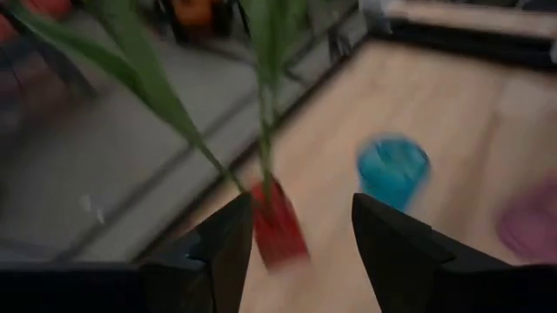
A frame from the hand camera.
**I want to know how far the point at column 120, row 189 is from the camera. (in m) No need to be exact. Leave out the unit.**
1.6

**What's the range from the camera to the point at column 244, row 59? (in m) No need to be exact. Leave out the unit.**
2.3

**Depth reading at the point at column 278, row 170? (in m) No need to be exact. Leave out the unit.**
0.4

